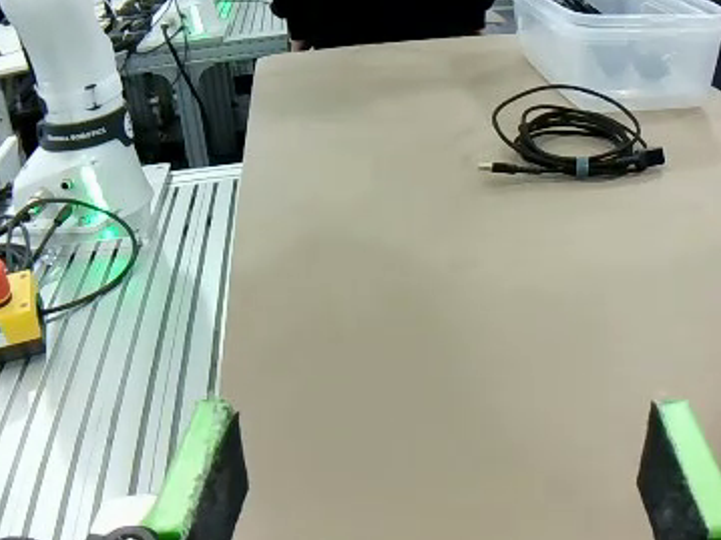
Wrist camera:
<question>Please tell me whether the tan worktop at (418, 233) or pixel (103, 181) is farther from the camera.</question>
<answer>pixel (103, 181)</answer>
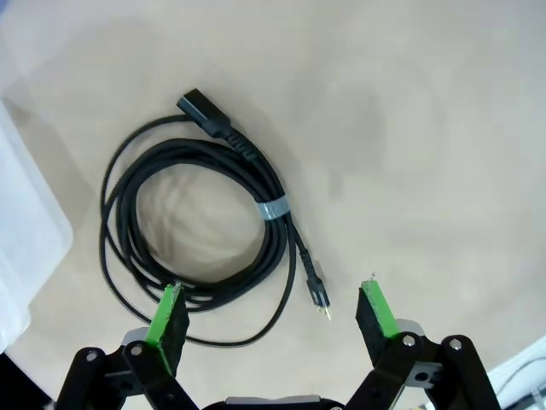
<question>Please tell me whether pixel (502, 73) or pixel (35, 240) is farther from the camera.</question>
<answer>pixel (35, 240)</answer>
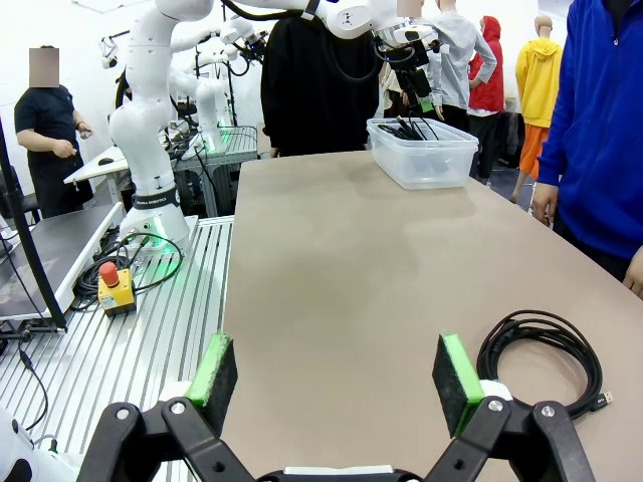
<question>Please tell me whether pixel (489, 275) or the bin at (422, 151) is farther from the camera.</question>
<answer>the bin at (422, 151)</answer>
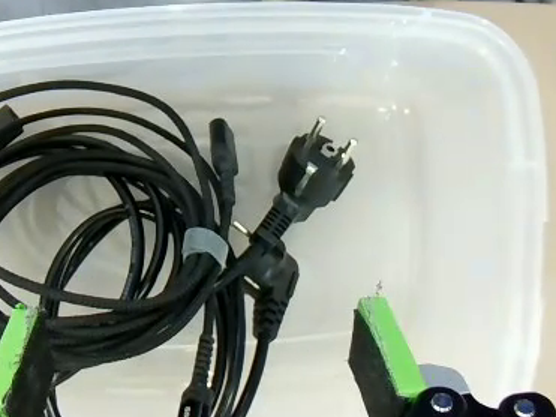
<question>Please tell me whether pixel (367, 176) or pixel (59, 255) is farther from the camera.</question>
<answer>pixel (367, 176)</answer>
